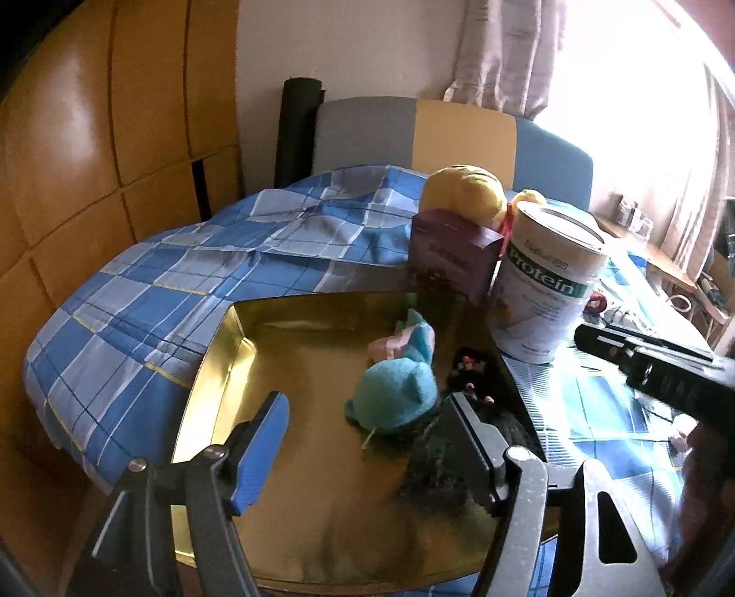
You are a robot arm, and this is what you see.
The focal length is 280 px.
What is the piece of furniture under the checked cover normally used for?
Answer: Sleeping or resting
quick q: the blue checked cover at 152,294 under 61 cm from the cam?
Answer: Yes.
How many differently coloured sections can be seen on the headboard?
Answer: There are three differently coloured sections.
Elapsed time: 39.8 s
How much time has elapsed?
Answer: The elapsed time is 39.8 seconds.
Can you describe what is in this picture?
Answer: Robot gripper fingers reach over a shiny gold tray holding soft toys on a bed with a blue checked cover, with a white tub, a purple box and a yellow plush nearby.
